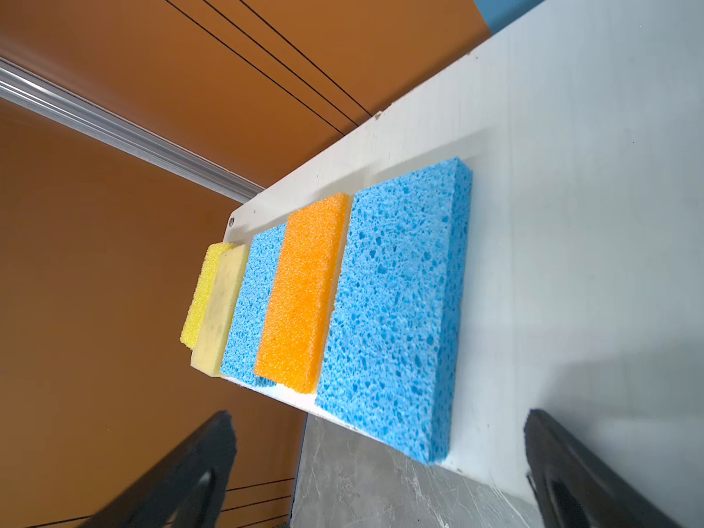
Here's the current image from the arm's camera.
State the distance between the gripper fingertips and the end blue sponge at (396,311). Report lengths in mm.

That's about 51 mm.

